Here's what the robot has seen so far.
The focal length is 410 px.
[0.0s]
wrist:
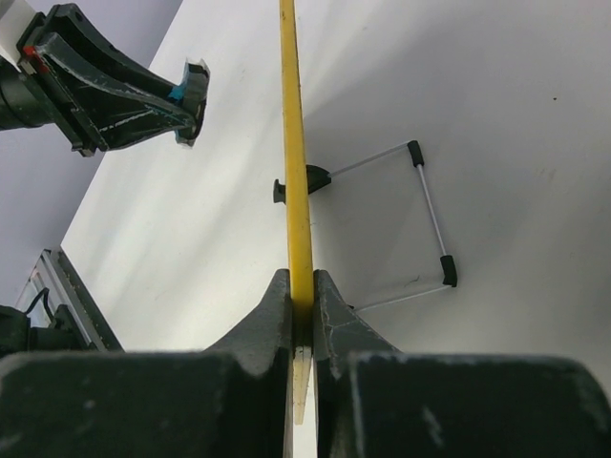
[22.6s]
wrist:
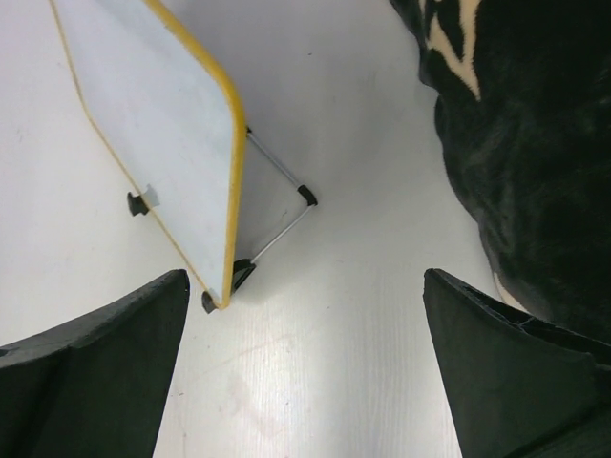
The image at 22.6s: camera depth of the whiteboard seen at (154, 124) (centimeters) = 34.3
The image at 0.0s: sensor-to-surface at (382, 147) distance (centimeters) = 43.2
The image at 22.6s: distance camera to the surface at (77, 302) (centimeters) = 52.5
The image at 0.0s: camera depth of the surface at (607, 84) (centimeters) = 31.9
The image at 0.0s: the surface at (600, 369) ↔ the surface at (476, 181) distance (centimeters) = 16.9
